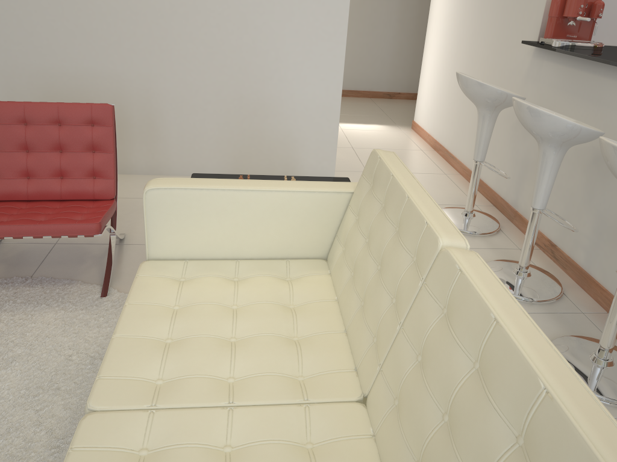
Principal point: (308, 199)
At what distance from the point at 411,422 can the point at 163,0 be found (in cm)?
337

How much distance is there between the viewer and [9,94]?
12.5ft

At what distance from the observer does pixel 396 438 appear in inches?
47.6

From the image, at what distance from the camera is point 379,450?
4.14 ft

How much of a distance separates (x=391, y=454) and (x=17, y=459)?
1.24 m

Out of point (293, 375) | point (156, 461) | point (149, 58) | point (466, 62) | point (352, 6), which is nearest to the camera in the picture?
point (156, 461)

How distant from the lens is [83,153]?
9.17 ft

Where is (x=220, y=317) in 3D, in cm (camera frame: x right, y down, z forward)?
(-29, 39, 174)

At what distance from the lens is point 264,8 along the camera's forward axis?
12.4 feet

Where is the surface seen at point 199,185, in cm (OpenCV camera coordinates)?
(-41, -5, 199)

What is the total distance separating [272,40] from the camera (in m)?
3.86

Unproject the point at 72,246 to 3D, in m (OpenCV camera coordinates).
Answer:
(-1.34, 0.27, 3.02)

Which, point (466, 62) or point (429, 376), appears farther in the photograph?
point (466, 62)

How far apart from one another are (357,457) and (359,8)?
264 inches

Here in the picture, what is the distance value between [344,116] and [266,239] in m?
4.54

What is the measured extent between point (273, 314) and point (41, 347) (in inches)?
43.2

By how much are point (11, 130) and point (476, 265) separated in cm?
247

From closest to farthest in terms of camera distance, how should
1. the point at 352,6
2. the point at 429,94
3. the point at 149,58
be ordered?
1. the point at 149,58
2. the point at 429,94
3. the point at 352,6

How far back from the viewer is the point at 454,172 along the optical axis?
4715 mm

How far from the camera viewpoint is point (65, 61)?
3.78 metres

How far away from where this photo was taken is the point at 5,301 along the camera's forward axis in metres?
2.48

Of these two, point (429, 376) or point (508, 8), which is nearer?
point (429, 376)

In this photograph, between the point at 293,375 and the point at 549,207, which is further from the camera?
the point at 549,207
